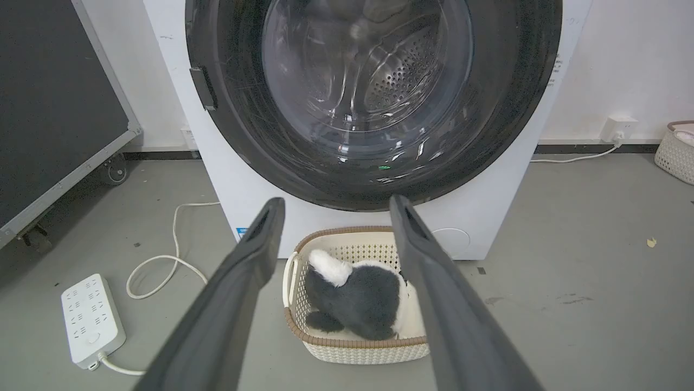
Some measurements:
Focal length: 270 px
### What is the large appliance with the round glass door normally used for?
It is normally used for washing clothes and other laundry.

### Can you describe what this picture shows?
A gripper's two dark fingers reach toward a woven-look basket holding a fluffy dark grey and white item, in front of a white front-loading washing machine on a grey floor.

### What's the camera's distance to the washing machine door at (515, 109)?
Close to 14.4 inches.

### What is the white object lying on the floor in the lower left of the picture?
It is a white power strip with a cord.

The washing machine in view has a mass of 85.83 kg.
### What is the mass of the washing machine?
85.83 kg

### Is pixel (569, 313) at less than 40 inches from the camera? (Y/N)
Y

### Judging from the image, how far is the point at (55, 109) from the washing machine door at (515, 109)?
I get 46.9 inches.

